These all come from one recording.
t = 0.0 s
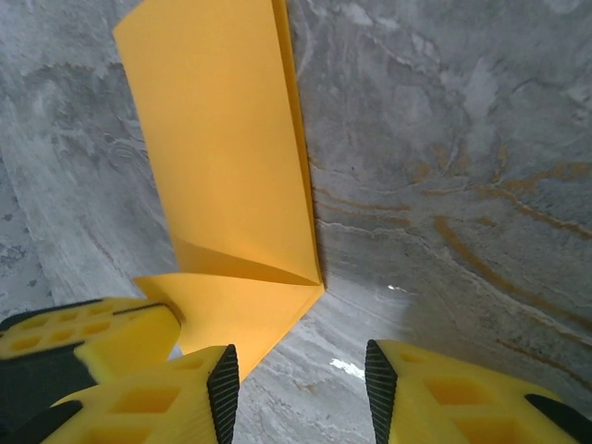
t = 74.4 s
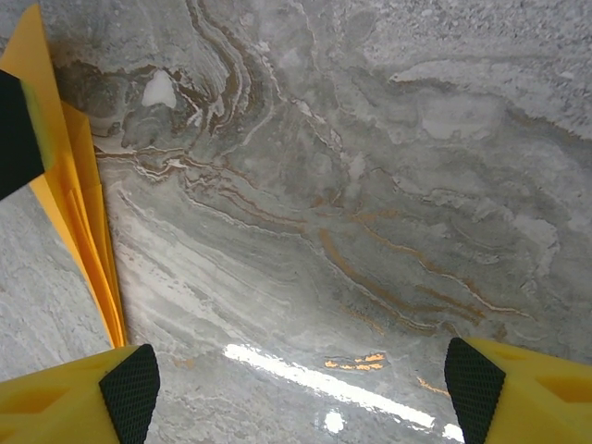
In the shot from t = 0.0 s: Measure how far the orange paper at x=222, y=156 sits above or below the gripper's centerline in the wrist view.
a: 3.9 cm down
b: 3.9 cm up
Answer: b
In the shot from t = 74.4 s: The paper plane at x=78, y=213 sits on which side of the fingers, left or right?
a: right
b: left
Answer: b
